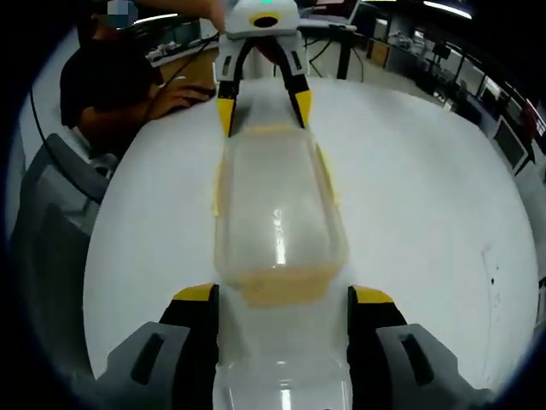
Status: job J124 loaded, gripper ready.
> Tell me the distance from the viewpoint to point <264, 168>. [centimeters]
19.2 centimeters.
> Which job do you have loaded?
Job J124 is loaded.
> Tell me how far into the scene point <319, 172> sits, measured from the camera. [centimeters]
Maybe 18.6 centimeters.
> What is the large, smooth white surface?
A table top
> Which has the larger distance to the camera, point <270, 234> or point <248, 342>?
I'd go with point <270, 234>.
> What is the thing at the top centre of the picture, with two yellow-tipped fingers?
A gripper
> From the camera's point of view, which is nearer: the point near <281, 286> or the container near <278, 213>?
Closer: the point near <281, 286>
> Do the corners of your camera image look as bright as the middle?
No, the corners are dark while the middle is much brighter.
